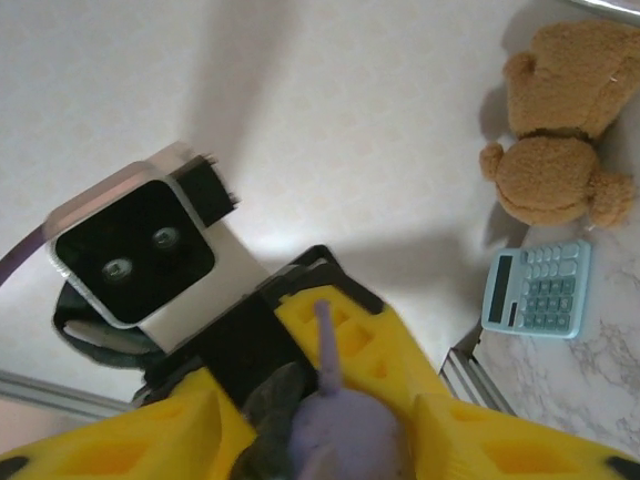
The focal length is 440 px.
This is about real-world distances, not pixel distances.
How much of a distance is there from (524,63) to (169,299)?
578mm

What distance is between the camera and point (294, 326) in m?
0.13

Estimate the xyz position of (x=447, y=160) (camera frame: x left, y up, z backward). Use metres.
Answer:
(-0.201, 0.126, -0.692)

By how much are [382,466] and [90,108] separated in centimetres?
70.3

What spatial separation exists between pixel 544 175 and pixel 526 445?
0.51 m

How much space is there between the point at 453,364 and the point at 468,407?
28.47 inches

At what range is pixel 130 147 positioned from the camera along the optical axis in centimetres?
66.0

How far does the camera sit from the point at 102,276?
0.467 feet

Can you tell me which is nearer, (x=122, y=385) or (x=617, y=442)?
(x=617, y=442)

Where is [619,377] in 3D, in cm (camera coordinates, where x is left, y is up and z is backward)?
(-28.8, -13.2, -41.9)

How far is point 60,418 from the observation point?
792mm

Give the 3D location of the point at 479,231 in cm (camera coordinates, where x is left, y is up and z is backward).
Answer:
(-26.3, 1.4, -72.2)

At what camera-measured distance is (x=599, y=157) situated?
54.1 centimetres

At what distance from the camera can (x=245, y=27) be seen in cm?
63.1

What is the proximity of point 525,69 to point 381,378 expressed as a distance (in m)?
0.58

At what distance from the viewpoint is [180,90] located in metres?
0.65

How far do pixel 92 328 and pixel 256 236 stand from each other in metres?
0.50

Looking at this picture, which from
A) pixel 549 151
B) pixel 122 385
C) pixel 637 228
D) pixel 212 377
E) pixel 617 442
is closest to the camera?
pixel 212 377

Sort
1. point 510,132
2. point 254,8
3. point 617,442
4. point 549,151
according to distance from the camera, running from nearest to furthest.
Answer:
point 617,442 → point 549,151 → point 254,8 → point 510,132

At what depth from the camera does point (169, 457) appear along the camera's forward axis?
0.208 ft

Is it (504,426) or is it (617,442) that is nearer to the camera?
(504,426)

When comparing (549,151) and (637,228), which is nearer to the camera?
(637,228)

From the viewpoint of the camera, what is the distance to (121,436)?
7.0cm
